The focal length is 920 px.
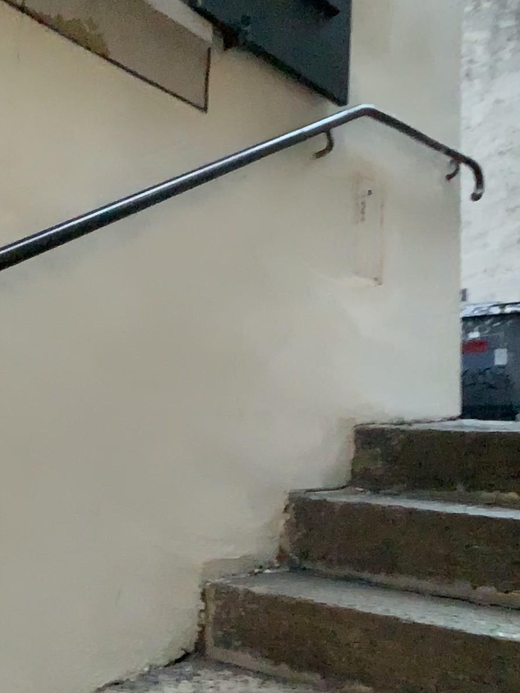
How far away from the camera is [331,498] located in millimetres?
2171

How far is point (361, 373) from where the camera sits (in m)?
2.57

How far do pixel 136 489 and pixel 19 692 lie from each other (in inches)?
17.1

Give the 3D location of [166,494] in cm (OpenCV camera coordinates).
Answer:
(-19, 31, 193)

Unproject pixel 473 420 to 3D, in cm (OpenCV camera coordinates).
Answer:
(56, 20, 241)

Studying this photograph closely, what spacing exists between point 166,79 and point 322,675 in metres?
1.26

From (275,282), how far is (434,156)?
36.7 inches

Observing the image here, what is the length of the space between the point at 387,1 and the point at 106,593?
1.95 meters

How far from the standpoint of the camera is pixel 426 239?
296 centimetres

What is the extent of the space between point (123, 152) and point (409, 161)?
1.19 m

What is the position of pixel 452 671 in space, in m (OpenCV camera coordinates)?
(0.33, 0.56, 1.58)

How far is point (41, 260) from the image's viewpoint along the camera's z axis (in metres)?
1.66

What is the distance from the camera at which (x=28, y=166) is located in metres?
1.65

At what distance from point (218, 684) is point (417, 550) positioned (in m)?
0.51

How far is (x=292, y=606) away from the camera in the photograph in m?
1.82

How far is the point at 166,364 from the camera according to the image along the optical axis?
1938 mm

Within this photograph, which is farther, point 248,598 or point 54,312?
point 248,598

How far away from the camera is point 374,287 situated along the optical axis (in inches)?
105

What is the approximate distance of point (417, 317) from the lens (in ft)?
9.51
